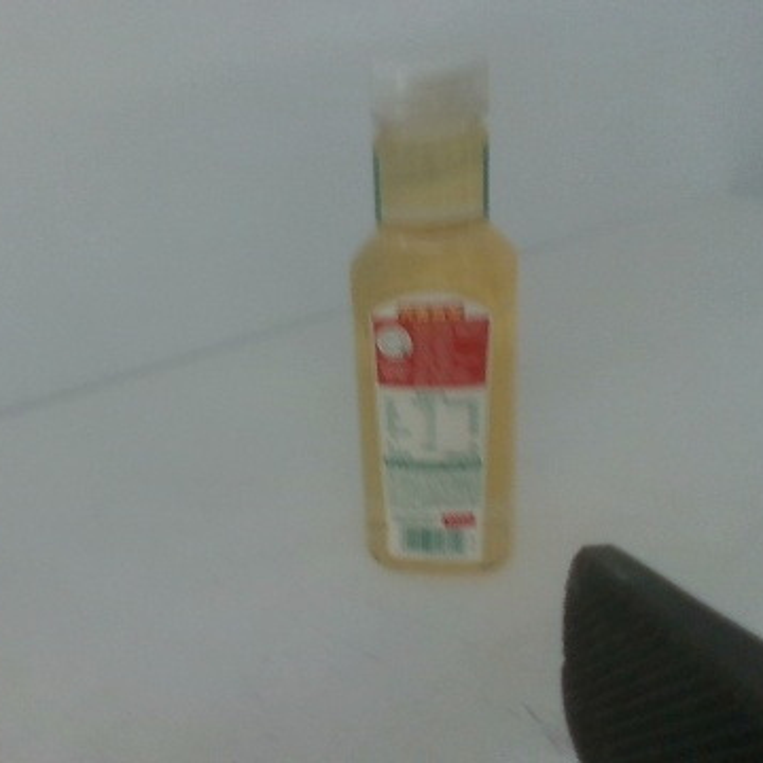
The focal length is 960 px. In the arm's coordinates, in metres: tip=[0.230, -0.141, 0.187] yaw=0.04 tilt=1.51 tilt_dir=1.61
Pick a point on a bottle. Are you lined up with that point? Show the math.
Bottle: pixel (435, 265)
Where the gripper would land if it went straight down: below the picture
Gap right in the picture ≈ 0.064 m
Gap up in the picture ≈ 0.229 m
Picture right, in the arm's axes = (cos(yaw), sin(yaw)) = (cos(0.04), sin(0.04)) = (0.999, 0.040)
Picture up, in the arm's axes = (-sin(yaw), cos(yaw)) = (-0.040, 0.999)
Move = gap right · picture right + gap up · picture up = 0.064 · (0.999, 0.040) + 0.229 · (-0.040, 0.999) = (0.055, 0.231) m
Goal = tip + move = (0.230, -0.141) + (0.055, 0.231) = (0.285, 0.090) m
Distance to move = √(0.055² + 0.231²) = 0.237 m
Lined up (within 0.02 m)? 0.237 ≥ 0.02, so no
